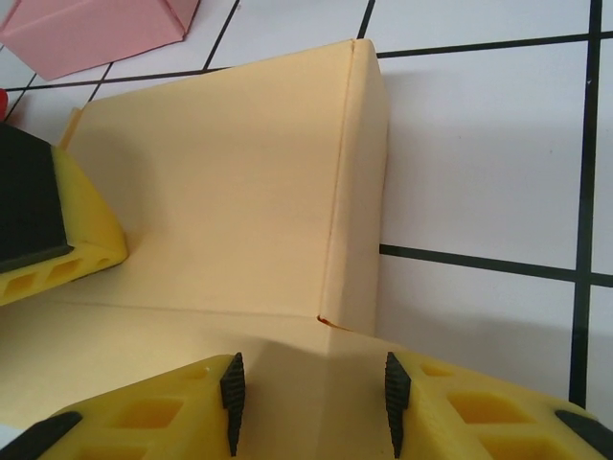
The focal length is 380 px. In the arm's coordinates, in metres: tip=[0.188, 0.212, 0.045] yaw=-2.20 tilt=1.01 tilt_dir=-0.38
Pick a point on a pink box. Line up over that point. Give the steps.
Pink box: at (62, 37)
Where the gripper would land: (314, 373)
Offset right in the image: about -0.188 m
Offset up in the image: about 0.240 m
Image right, in the arm's axes = (cos(yaw), sin(yaw)) = (cos(-2.20), sin(-2.20)) = (-0.589, -0.808)
Image up, in the arm's axes = (-sin(yaw), cos(yaw)) = (0.808, -0.589)
Move = offset right * image right + offset up * image up = -0.188 * (-0.589, -0.808) + 0.240 * (0.808, -0.589) = (0.305, 0.011) m
Goal = tip + move = (0.188, 0.212) + (0.305, 0.011) = (0.493, 0.223) m
Distance to move = sqrt(0.305^2 + 0.011^2) = 0.305 m
Lined up before the move (within 0.02 m)? 0.305 >= 0.02, so no
